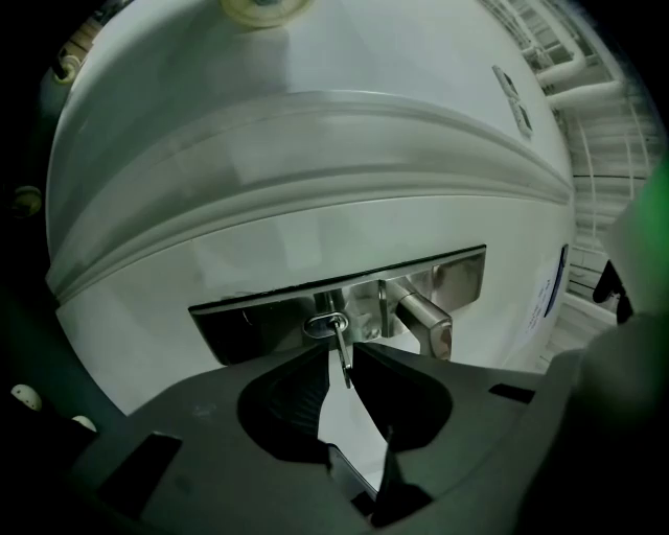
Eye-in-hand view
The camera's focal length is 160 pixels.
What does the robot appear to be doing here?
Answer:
Handling a key at a door lock
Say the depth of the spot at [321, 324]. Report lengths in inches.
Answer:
4.8
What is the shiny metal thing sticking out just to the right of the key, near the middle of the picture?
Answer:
A metal door handle
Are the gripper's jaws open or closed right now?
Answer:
Partly open
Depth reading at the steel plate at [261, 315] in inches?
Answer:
4.5
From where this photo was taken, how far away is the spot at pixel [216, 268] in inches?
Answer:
4.2
